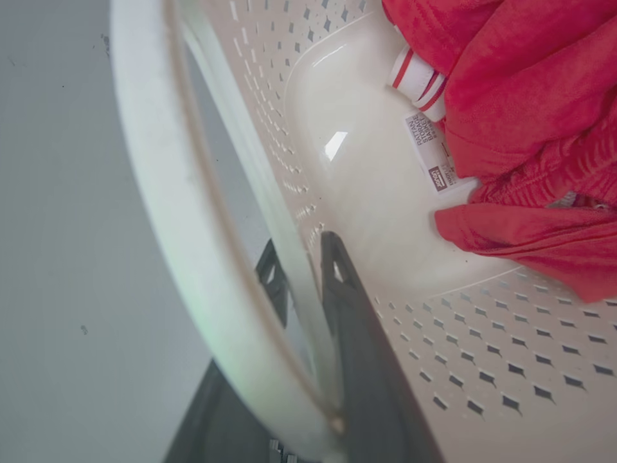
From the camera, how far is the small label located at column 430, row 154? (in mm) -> 240mm from the camera.
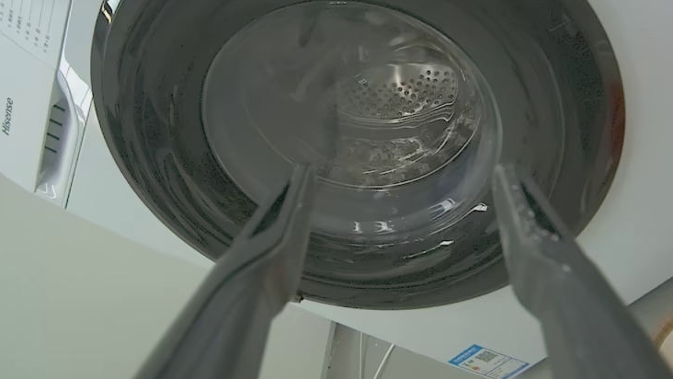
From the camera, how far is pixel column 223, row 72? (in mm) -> 442mm from the camera.
